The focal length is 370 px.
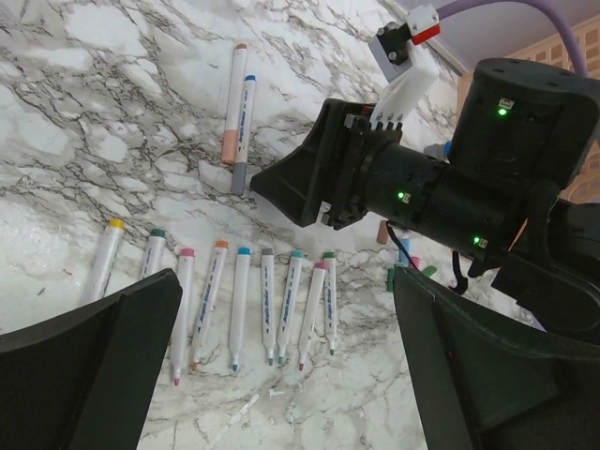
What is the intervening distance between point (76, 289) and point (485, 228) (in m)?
0.286

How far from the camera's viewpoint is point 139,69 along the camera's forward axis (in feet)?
1.007

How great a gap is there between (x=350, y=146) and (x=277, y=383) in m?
0.240

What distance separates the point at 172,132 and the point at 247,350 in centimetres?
20.9

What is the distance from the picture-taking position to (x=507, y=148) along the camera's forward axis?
0.205 metres

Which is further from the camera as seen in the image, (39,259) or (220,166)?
(220,166)

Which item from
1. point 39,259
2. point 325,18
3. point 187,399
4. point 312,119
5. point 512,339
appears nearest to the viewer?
point 512,339

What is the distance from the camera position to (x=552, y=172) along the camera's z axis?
7.90 inches

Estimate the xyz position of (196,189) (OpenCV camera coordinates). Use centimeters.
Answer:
(-9.6, -3.6, 32.9)

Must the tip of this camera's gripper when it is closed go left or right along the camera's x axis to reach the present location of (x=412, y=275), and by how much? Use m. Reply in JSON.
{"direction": "right", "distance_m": 0.046}

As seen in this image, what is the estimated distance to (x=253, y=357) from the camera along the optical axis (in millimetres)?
348

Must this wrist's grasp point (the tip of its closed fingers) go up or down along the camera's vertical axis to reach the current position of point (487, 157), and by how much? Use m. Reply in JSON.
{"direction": "up", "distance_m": 0.060}

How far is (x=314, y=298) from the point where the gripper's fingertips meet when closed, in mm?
245

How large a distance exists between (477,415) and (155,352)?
99 mm

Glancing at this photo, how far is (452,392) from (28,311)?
0.894 feet

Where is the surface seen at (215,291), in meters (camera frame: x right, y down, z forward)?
(-0.078, 0.054, 0.323)

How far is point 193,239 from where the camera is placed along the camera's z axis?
0.323 meters

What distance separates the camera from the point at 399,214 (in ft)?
0.872

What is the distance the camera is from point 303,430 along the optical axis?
0.374 m

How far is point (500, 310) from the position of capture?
0.659m

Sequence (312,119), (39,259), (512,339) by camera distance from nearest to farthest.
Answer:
(512,339), (39,259), (312,119)

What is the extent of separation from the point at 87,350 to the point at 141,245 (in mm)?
226

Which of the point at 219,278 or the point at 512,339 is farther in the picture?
the point at 219,278

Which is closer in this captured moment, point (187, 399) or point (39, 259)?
point (39, 259)

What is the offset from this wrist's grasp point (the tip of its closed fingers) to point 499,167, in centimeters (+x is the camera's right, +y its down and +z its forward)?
(12.1, -5.5, 6.2)

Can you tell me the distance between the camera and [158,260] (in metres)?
0.293

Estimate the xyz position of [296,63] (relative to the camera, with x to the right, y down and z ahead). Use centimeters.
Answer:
(-0.8, -18.9, 41.6)
